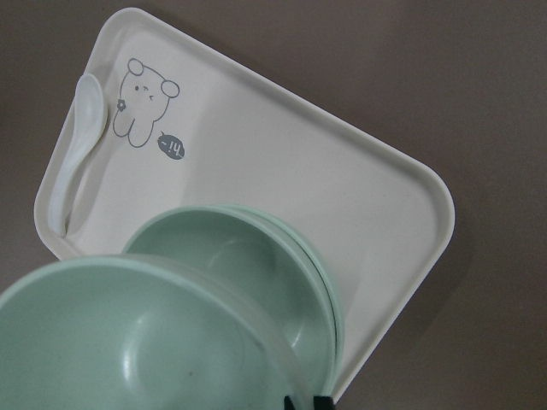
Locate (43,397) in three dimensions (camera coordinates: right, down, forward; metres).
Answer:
(-0.110, 0.092, 0.186)

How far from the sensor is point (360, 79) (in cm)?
24.6

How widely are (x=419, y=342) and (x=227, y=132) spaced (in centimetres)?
18.6

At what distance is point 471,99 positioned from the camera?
220 millimetres

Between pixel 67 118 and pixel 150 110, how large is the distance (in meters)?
0.085

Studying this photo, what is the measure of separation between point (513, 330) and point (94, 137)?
0.326m

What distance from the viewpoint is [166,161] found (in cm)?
30.9

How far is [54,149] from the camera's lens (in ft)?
1.196

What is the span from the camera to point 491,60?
0.708 feet

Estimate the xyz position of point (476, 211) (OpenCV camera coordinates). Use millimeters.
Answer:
(112, 4, 220)

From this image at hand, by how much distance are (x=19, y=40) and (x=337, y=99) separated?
0.331m

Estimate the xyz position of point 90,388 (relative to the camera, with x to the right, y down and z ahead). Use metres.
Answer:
(-0.092, 0.093, 0.197)

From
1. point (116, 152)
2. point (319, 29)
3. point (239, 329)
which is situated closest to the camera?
point (239, 329)

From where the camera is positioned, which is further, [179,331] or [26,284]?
[179,331]

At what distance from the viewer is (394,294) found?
23.7 cm

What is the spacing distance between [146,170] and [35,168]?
0.138 metres

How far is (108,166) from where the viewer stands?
33.5cm

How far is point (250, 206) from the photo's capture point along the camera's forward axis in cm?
27.9

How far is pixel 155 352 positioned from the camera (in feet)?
0.683

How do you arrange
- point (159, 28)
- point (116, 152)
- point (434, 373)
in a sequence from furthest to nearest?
point (116, 152), point (159, 28), point (434, 373)

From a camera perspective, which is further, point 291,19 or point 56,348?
point 291,19

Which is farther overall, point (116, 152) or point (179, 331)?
point (116, 152)

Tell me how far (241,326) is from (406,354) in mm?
106
